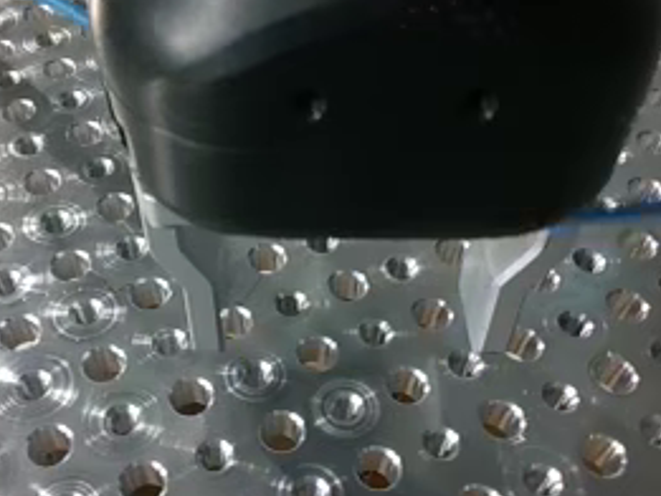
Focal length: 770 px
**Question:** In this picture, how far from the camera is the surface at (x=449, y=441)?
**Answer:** about 6.0 inches

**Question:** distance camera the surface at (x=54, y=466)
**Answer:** about 5.6 inches

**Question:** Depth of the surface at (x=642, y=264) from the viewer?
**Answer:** about 7.4 inches

